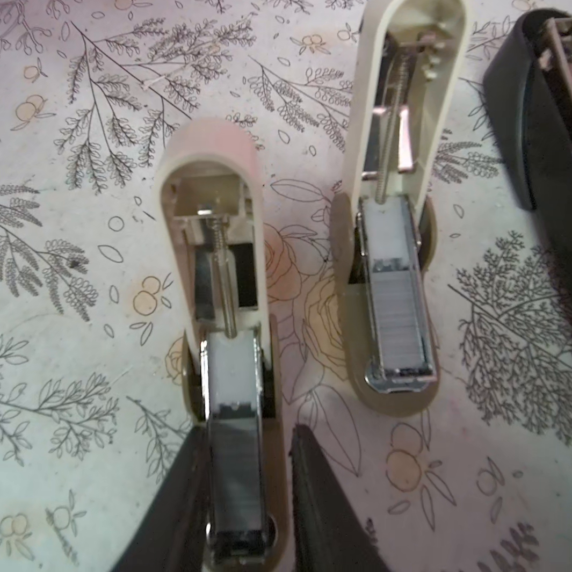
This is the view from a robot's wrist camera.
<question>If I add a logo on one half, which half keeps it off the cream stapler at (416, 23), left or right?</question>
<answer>left</answer>
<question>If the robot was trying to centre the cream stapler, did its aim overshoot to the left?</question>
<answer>yes</answer>
